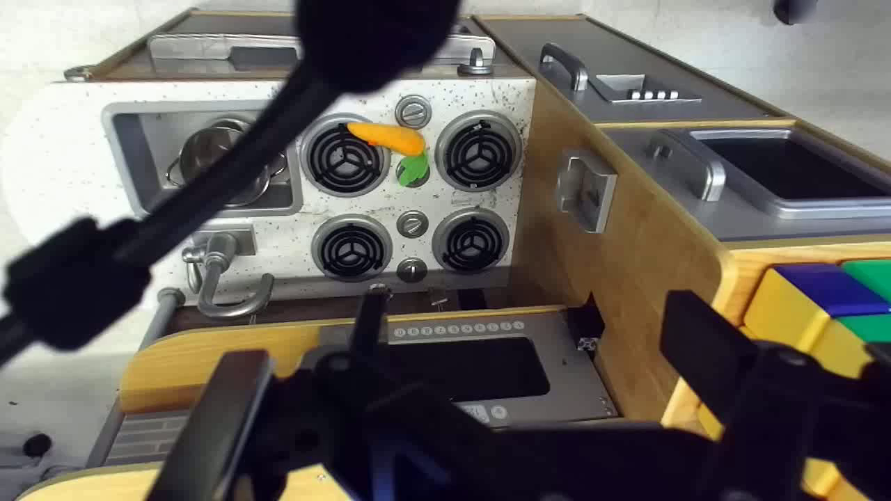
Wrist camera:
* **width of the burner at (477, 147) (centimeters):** 12
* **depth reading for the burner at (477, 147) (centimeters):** 76
